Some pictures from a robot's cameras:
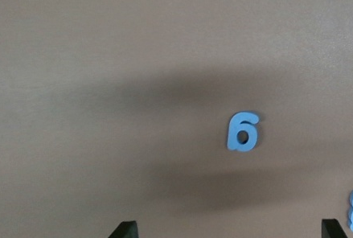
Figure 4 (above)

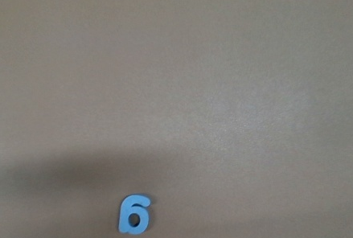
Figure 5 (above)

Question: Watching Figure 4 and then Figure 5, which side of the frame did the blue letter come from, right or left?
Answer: right

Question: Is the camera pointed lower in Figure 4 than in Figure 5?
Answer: yes

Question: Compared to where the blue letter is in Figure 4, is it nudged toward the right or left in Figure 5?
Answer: left

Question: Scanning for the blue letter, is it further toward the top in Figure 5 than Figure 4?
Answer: no

